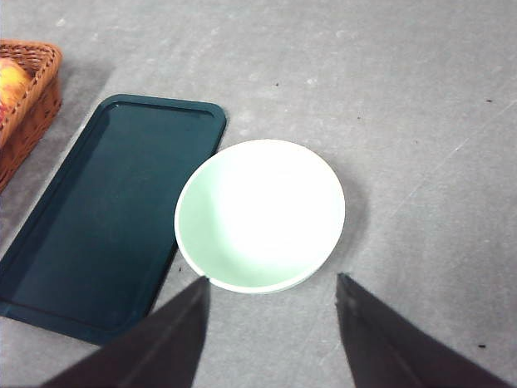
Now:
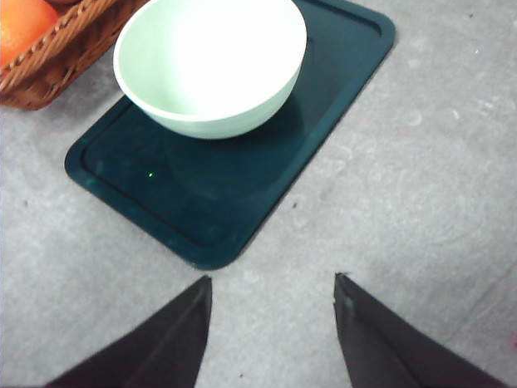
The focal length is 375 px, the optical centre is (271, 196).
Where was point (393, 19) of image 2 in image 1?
[220, 104]
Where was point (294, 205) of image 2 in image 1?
[179, 269]
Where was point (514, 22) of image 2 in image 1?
[308, 80]
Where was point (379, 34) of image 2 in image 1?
[212, 117]
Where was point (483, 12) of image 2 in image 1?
[285, 79]
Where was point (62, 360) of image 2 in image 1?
out of view
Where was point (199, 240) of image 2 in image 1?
[109, 325]
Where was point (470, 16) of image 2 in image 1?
[277, 84]
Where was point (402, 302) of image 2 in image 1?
[273, 314]
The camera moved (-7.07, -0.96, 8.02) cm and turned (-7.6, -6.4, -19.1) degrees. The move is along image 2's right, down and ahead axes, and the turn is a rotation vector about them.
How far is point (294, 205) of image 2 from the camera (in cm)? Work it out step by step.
In image 1: (179, 269)
Lens distortion: small
With the camera's turn undone = (179, 269) rotated by (7.6, 6.4, 19.1) degrees = (213, 192)
Shift in x = 213 - 294 = -81 px
Pixels from centre = 213 - 271 = -58 px
Depth = (focal length * move right - pixels from centre * move ahead) / shift = (375 * (-7.07) - (-58) * 8.02) / (-81) = (-2651.25 - (-465.16)) / (-81) = -2186.09 / (-81) = 27.0 cm
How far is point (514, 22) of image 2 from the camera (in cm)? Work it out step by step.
In image 1: (308, 80)
Lens distortion: small
With the camera's turn undone = (308, 80) rotated by (7.6, 6.4, 19.1) degrees = (401, 48)
Shift in x = 401 - 514 = -113 px
Pixels from centre = 401 - 271 = 130 px
Depth = (focal length * move right - pixels from centre * move ahead) / shift = (375 * (-7.07) - 130 * 8.02) / (-113) = (-2651.25 - 1042.6) / (-113) = -3693.85 / (-113) = 32.7 cm
